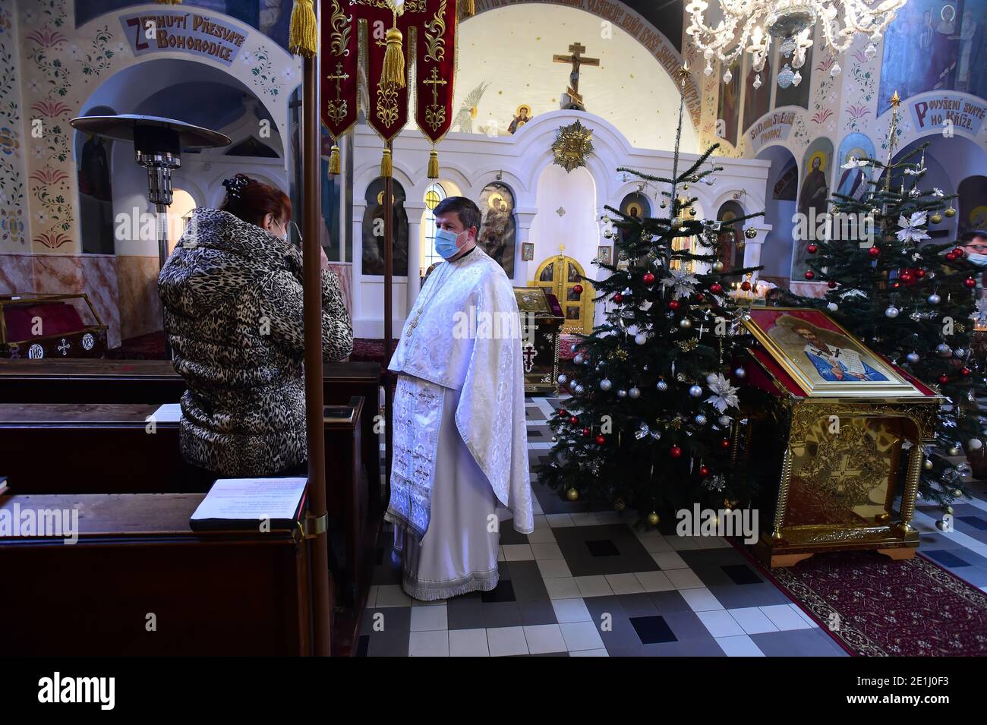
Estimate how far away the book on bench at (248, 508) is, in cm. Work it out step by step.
Opposite edges: (197, 505), (303, 505)
Physical span ~ 30.5 cm
Span in pixels = 303 - 197 = 106 px
Focal length ~ 570 px
Distance from the camera = focal length * physical span / span in pixels = 570 * 30.5 / 106 = 164.0 cm
